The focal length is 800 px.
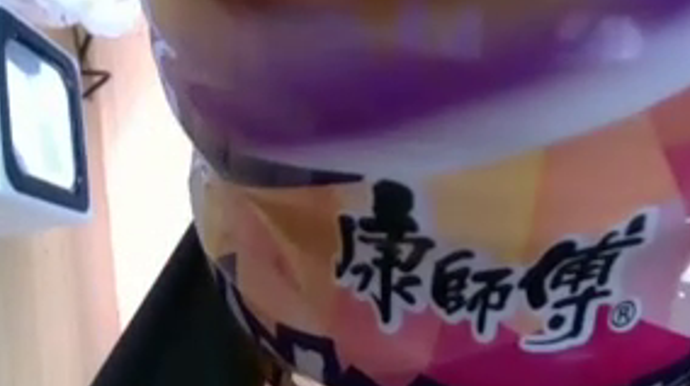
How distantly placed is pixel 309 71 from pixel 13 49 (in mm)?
347

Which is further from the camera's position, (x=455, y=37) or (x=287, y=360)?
(x=287, y=360)

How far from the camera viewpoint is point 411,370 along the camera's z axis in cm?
7.3

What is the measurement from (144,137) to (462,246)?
757 mm

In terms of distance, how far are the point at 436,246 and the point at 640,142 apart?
18 mm

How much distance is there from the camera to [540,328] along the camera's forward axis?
0.227 feet

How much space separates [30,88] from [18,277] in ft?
0.54

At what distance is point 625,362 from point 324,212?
3.2 cm

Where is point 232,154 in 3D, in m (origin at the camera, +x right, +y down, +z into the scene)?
(-0.010, -0.003, 0.070)

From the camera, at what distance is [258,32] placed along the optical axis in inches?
2.45

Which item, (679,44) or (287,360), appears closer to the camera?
(679,44)

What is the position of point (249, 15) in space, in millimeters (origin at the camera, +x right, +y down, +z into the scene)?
(-7, -14, 62)

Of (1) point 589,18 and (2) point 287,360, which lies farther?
(2) point 287,360

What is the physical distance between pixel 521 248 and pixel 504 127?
0.01 meters

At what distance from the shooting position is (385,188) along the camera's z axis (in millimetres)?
64

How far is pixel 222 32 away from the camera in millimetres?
64

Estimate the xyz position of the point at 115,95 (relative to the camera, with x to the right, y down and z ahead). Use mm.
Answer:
(-222, -96, 796)

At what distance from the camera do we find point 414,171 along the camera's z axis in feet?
0.21

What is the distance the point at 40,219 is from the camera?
404 millimetres

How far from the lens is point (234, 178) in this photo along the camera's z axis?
0.235ft

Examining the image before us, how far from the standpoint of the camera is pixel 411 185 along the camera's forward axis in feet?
0.21
